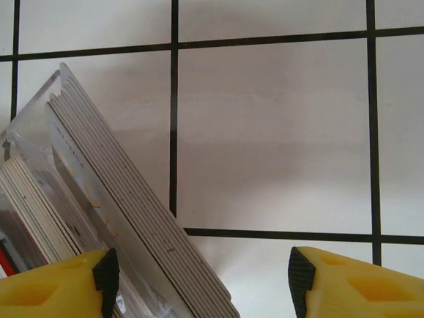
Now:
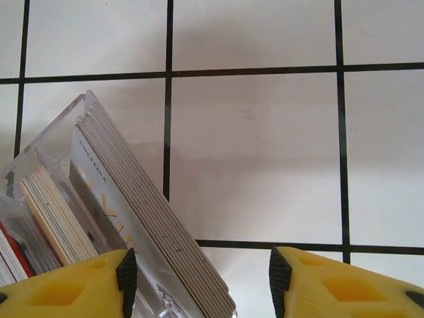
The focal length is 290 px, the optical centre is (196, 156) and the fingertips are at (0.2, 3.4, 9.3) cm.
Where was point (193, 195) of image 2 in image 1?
[200, 183]
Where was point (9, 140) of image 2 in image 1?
[0, 125]
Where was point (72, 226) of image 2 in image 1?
[53, 220]
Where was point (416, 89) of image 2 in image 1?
out of view
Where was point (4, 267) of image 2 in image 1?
out of view
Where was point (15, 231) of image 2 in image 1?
out of view
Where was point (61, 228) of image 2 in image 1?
[40, 224]
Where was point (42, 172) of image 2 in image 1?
[18, 161]
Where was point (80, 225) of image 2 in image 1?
[62, 219]
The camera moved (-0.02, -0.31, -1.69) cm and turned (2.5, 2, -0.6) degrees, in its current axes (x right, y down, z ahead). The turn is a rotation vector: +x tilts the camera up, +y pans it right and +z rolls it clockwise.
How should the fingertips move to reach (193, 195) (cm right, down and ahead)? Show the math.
In image 1: (200, 183)
Lens distortion: small
With the camera's turn undone = (200, 183) rotated by (-2.5, -2, 0.6) degrees = (190, 196)
Parallax in x = 190 − 193 = -3 px, too small to triangulate
Depth by eye ≈ 16.9 cm
Right of the camera = (x − centre x) × depth ÷ focal length = (193 − 196) × 16.9 ÷ 290 = -0.2 cm
Down from the camera = (y − centre y) × depth ÷ focal length = (195 − 156) × 16.9 ÷ 290 = 2.3 cm
From the fingertips = (right, down, depth) − fingertips = (-0.2, 2.3, 16.9) − (0.2, 3.4, 9.3) = (-0.4, -1.1, 7.6) cm
Between the fingers? no
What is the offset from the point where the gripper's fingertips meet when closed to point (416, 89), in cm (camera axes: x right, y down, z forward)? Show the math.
In image 1: out of view, so can't triangulate
Depth by eye ≈ 15.8 cm
Right of the camera ≈ 12.2 cm
Down from the camera ≈ -3.7 cm
From the fingertips = (right, down, depth) − fingertips = (12.2, -3.7, 15.8) − (0.2, 3.4, 9.3) = (12.0, -7.1, 6.5) cm
Between the fingers? no
